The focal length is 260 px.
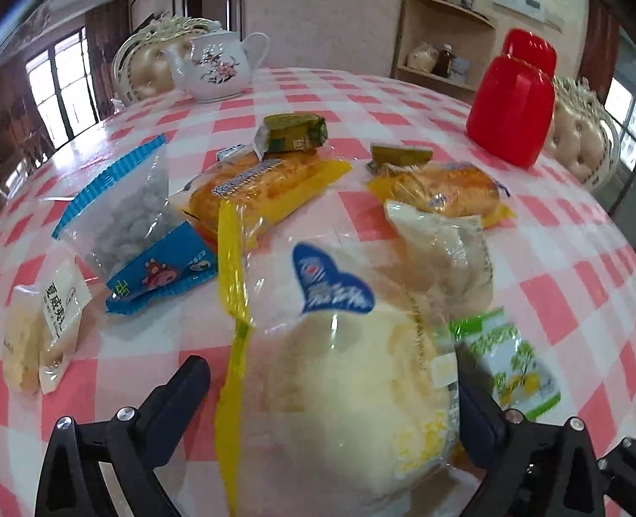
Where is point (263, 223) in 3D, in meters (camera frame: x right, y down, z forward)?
(-0.031, -0.021, 0.149)

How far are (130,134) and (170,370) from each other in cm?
41.3

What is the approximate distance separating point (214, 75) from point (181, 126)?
126 millimetres

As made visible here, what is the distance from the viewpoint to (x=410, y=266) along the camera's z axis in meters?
0.159

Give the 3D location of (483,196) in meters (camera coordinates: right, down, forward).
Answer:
(0.127, -0.050, 0.171)

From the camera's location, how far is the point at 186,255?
126mm

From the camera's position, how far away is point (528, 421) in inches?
1.98

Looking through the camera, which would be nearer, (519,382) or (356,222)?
(519,382)

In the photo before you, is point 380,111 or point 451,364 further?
point 380,111

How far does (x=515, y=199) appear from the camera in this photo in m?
0.238

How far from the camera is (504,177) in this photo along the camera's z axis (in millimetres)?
271

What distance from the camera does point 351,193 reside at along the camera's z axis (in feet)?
0.676

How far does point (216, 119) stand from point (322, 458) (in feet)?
1.305

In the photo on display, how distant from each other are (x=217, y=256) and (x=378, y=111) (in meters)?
0.359

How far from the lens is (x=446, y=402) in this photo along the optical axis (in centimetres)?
6.5

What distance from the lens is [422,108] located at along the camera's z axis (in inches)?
16.77
